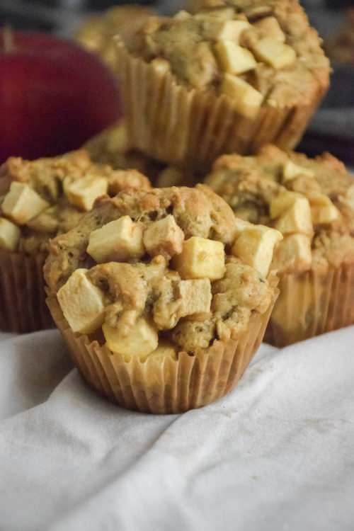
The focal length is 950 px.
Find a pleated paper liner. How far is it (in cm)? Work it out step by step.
Position in the image: (168, 372)
Endpoints: (78, 369), (248, 363)
Apparent size = sqrt((248 - 78)^2 + (369 - 363)^2) = 170 px
Physical size ≈ 5.4 cm
Depth = focal length * physical size / apparent size = 950 * 5.4 / 170 = 30.2 cm
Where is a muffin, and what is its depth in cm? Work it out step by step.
Position in the image: (161, 297)
Endpoints: (67, 344), (280, 236)
Apparent size = sqrt((280 - 67)^2 + (344 - 236)^2) = 239 px
Physical size ≈ 7.4 cm
Depth = focal length * physical size / apparent size = 950 * 7.4 / 239 = 29.4 cm
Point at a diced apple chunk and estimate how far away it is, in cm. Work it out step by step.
Position in the image: (81, 303)
Endpoints: (73, 271), (89, 333)
Apparent size = sqrt((89 - 73)^2 + (333 - 271)^2) = 64 px
Physical size ≈ 1.9 cm
Depth = focal length * physical size / apparent size = 950 * 1.9 / 64 = 28.2 cm
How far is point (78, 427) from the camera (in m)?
0.292
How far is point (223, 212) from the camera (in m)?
0.311
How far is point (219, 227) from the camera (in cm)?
30.6
